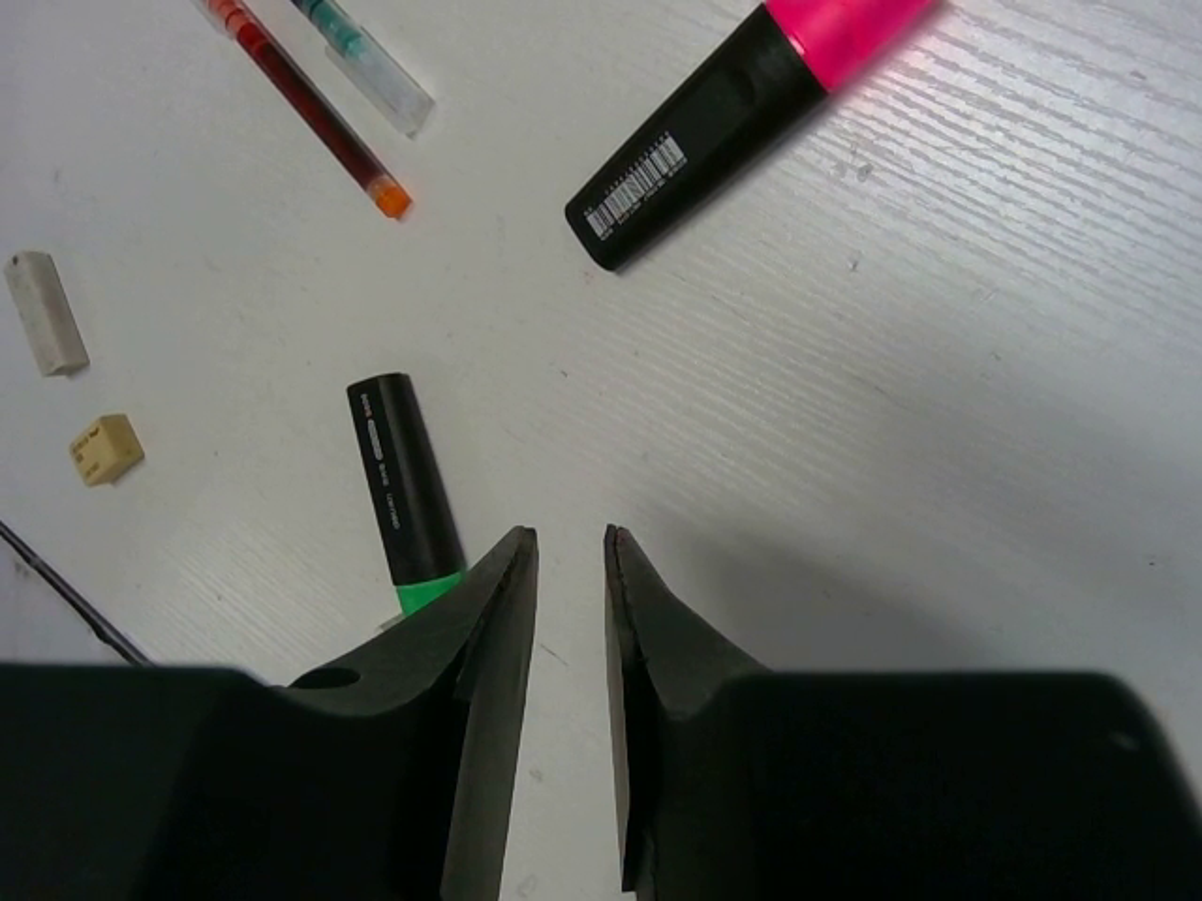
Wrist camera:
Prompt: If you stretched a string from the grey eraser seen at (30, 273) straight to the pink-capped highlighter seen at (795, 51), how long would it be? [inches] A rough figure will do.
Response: Just about 14 inches.

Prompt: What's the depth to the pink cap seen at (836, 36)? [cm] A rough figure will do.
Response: Its depth is about 17 centimeters.

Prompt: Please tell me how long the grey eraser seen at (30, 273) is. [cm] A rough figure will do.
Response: Maybe 6 centimeters.

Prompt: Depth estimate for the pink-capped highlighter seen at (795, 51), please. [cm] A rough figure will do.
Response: Somewhere near 17 centimeters.

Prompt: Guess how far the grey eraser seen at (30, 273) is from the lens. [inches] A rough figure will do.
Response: About 13 inches.

